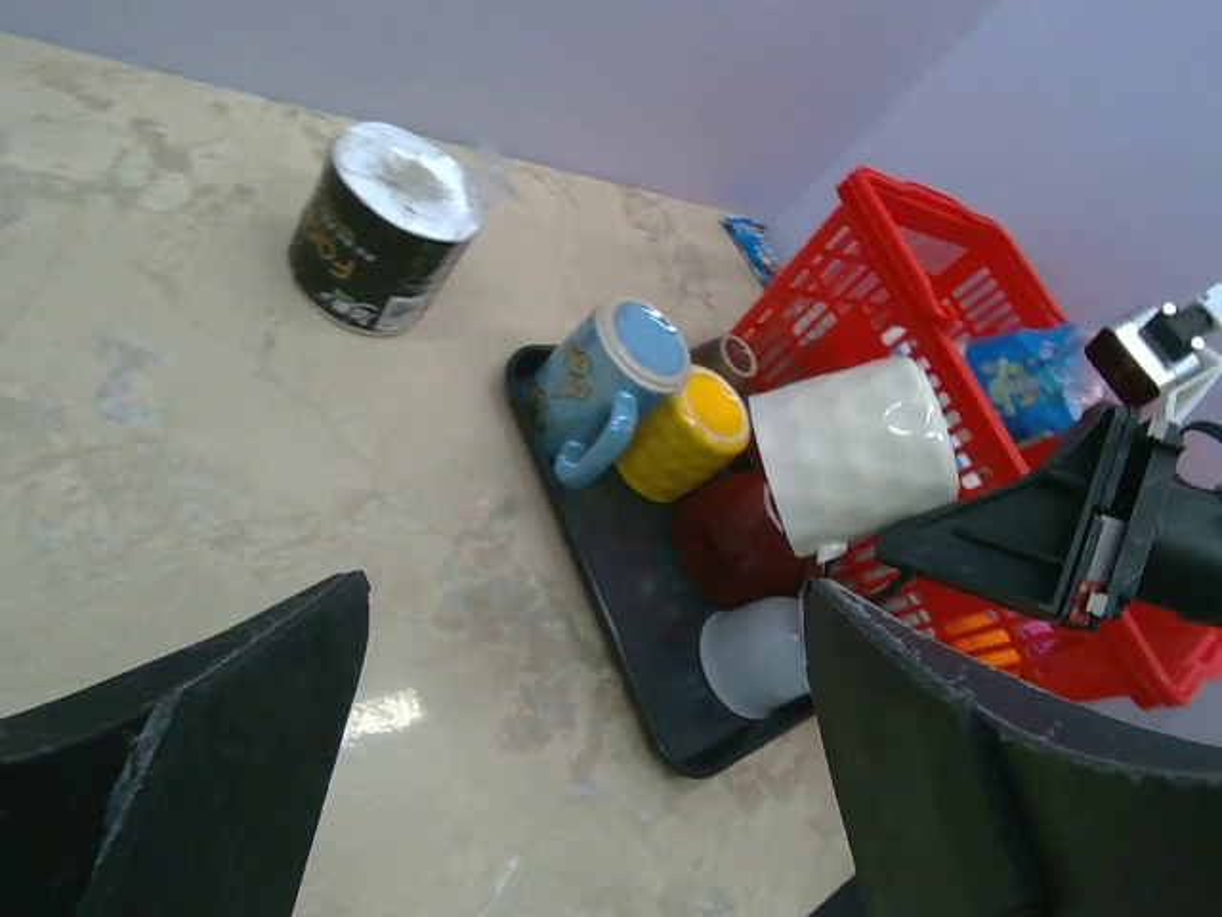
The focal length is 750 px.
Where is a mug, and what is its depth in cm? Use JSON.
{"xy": [625, 358], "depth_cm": 50.0}
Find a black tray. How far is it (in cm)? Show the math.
Location: (617, 533)
Edge pixels: (515, 418), (752, 752)
Size in the image = √((752 - 515)² + (752 - 418)²) = 410 px
Actual size ≈ 29.9 cm
Depth = focal length · actual size / size in the image = 750 · 29.9 / 410 = 54.7 cm
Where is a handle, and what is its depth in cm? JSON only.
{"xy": [579, 467], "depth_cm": 51.8}
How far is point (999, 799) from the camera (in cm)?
7.2
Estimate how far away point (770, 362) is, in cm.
67.7
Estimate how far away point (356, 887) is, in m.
0.36
